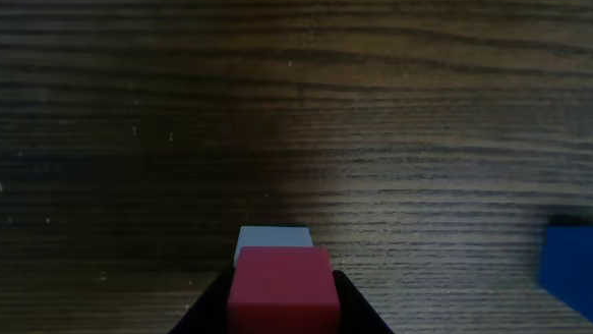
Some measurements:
Depth estimate for the grey cube at (274, 237), please. about 11.7cm
Find the depth of the red cube at (282, 283). about 7.9cm
how far is the point at (241, 76) from the grey cube at (274, 237) in real life about 5.8cm
What distance is the point at (241, 76) from the camera at? about 11.5cm
Of the point at (442, 33) and the point at (555, 312), which lies nearer to the camera? the point at (442, 33)
Does the point at (376, 223) lie beyond 20cm of the camera? Write 1 for yes and 0 for no. 0
Taking the point at (49, 99) as the closer one, how much farther is the point at (471, 205)? about 2.1cm
camera to the point at (145, 230) distance pls about 12.1cm
